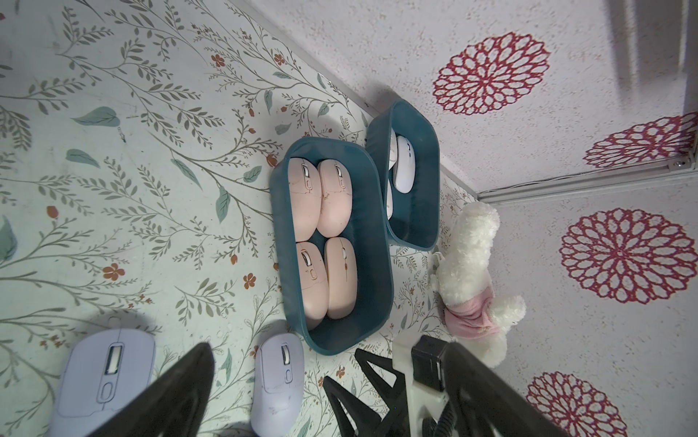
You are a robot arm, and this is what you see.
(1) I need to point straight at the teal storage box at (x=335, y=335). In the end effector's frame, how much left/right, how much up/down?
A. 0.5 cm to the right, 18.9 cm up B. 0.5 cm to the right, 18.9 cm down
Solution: B
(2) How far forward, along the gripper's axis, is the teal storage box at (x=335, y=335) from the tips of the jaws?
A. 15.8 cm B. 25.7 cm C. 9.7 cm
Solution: A
